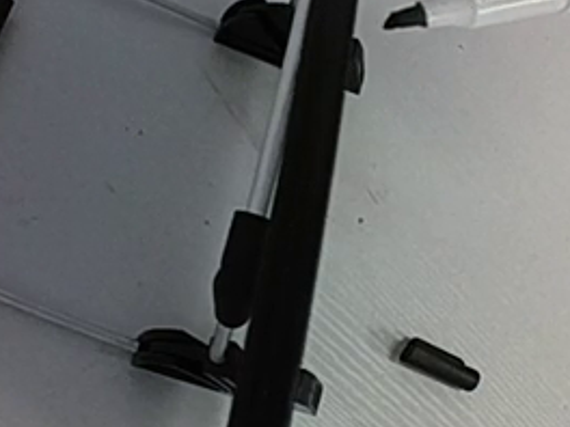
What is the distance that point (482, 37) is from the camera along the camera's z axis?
42.9 centimetres

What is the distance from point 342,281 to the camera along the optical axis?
0.333 m

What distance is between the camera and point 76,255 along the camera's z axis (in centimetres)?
28.1

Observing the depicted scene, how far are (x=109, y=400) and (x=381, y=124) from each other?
0.634 ft

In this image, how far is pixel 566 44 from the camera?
469mm

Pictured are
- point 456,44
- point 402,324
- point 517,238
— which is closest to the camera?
point 402,324

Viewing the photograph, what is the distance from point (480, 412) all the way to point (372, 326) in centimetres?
7.4

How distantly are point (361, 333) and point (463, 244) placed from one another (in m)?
0.080

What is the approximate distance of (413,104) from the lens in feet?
1.263

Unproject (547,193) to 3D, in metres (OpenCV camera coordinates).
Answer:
(0.154, -0.010, 0.413)

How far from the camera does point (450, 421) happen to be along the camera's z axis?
33.5 centimetres

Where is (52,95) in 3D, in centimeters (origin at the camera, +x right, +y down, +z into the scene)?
(-9.8, -4.9, 29.6)

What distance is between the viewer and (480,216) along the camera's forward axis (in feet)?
1.254

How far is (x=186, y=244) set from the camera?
11.92 inches

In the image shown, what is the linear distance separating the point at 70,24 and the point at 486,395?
0.869 feet

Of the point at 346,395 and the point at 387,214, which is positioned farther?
the point at 387,214

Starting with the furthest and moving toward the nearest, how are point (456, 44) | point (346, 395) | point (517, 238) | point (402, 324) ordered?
1. point (456, 44)
2. point (517, 238)
3. point (402, 324)
4. point (346, 395)

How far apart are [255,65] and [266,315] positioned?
28.7 cm

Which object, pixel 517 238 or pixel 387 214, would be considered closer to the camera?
pixel 387 214

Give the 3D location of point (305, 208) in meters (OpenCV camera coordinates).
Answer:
(0.002, -0.001, 0.076)

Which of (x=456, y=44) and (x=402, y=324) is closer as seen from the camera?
(x=402, y=324)

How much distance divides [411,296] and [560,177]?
14.3 centimetres

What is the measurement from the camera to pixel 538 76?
17.48 inches
